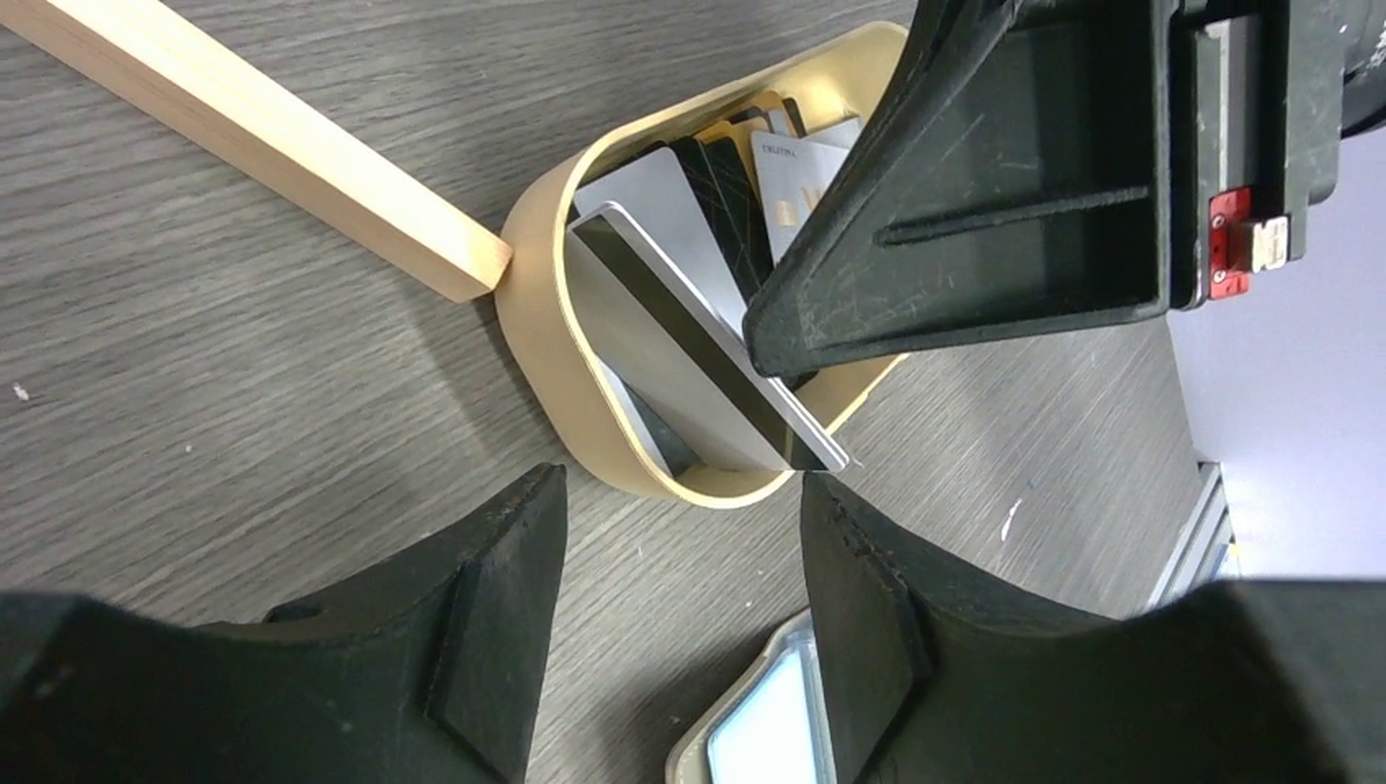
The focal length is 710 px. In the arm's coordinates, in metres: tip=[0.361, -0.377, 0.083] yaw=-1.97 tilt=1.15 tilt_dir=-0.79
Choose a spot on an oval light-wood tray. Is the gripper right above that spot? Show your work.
Oval light-wood tray: pixel (551, 360)
Spot straight below the gripper: (541, 483)
Gap right in the picture: about -0.013 m
Gap up in the picture: about 0.029 m
Picture right, in the arm's axes = (cos(yaw), sin(yaw)) = (cos(-1.97), sin(-1.97)) = (-0.389, -0.921)
Picture up, in the arm's axes = (-sin(yaw), cos(yaw)) = (0.921, -0.389)
Move = gap right * picture right + gap up * picture up = -0.013 * (-0.389, -0.921) + 0.029 * (0.921, -0.389) = (0.032, 0.001) m
New position = tip + move = (0.361, -0.377) + (0.032, 0.001) = (0.393, -0.376) m
Length of the move = sqrt(0.032^2 + 0.001^2) = 0.032 m
Lined up (within 0.02 m)? 0.032 >= 0.02, so no
